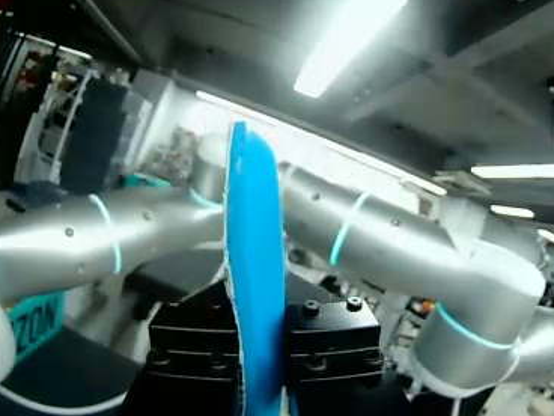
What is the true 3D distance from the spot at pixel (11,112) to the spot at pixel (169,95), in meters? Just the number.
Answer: 2.69
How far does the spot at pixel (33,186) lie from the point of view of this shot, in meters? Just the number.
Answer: 1.51
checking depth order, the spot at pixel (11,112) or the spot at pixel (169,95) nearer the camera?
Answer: spot at pixel (11,112)
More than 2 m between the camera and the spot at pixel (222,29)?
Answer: Yes
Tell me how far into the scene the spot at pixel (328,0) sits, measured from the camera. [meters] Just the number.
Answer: 2.49
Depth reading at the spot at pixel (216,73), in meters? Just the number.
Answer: 4.85
